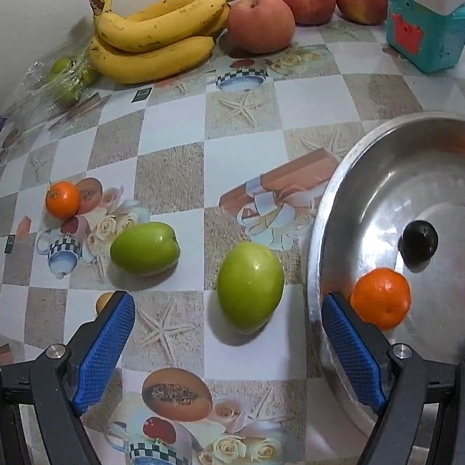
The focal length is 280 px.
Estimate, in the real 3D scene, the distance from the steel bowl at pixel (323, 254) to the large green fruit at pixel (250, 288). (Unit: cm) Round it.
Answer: 4cm or so.
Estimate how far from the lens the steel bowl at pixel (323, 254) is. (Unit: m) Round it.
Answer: 0.15m from the camera.
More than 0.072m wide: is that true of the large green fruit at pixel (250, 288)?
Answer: no
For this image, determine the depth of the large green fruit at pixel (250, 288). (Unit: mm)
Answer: 148mm.
